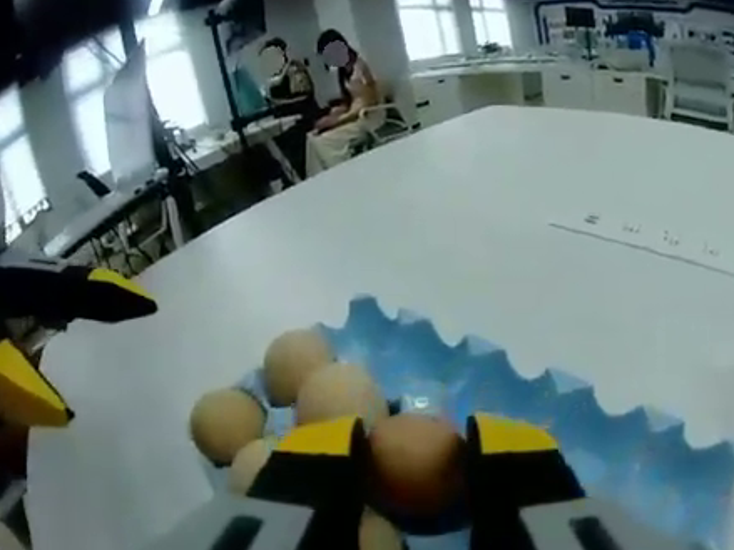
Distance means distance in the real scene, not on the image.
The distance separating pixel (x=276, y=159) and pixel (x=293, y=76) is roughly 2.5 ft.
Checking pixel (x=641, y=206) against pixel (x=276, y=159), the farther from the camera turns out to be pixel (x=276, y=159).
Looking at pixel (x=453, y=313) and pixel (x=293, y=76), the camera sits closer to pixel (x=453, y=313).
The real-world distance between pixel (x=453, y=313) and pixel (x=316, y=129) is approximately 7.1 ft.
Along the camera's viewing axis, pixel (x=316, y=129) is 7.0 ft out.
Along the camera's viewing axis, pixel (x=211, y=443) is 0.5 ft out.
Seen from the camera, pixel (x=596, y=49) lies at a depth of 11.7 ft.
